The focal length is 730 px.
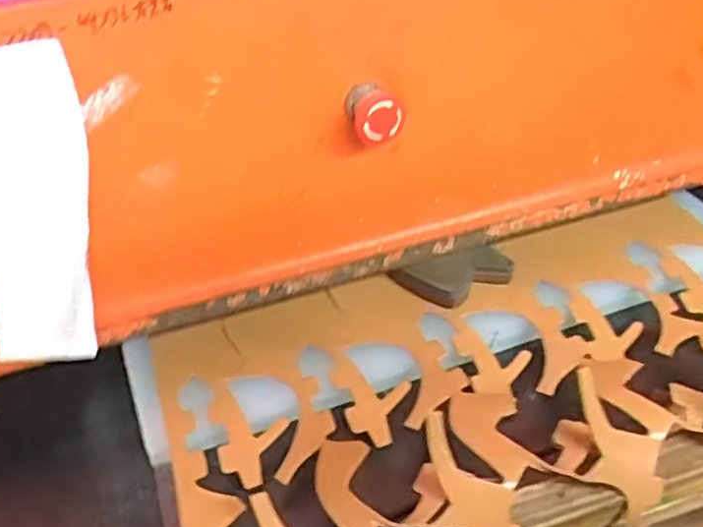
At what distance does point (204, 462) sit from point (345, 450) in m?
0.110

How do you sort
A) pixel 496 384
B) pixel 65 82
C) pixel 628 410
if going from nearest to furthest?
1. pixel 65 82
2. pixel 628 410
3. pixel 496 384

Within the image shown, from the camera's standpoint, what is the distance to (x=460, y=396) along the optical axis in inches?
22.36

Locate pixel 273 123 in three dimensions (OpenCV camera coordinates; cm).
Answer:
(-5.9, -10.6, 55.9)

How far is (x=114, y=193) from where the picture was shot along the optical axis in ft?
1.733

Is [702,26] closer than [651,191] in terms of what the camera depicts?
Yes

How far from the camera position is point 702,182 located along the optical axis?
0.730 metres

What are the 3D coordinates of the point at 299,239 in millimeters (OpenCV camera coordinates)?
(-44, -20, 618)

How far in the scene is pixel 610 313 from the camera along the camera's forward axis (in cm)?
70.1

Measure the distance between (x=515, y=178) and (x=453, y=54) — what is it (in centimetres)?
17.5

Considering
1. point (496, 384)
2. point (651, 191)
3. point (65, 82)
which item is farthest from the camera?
point (651, 191)

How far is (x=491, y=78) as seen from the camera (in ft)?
2.221

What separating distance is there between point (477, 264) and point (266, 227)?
202 millimetres

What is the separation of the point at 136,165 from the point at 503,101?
0.357 metres

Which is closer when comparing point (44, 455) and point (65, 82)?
point (65, 82)

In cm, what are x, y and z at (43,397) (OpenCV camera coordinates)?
(-27.4, 11.9, 63.6)

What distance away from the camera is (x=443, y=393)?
0.574 m

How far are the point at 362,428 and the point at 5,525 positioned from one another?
0.289 m

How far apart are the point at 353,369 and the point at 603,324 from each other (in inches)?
8.95

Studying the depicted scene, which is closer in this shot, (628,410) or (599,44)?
(628,410)

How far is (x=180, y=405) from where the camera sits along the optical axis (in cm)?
58.4

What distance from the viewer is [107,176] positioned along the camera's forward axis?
0.521 m

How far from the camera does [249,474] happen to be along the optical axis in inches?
21.78
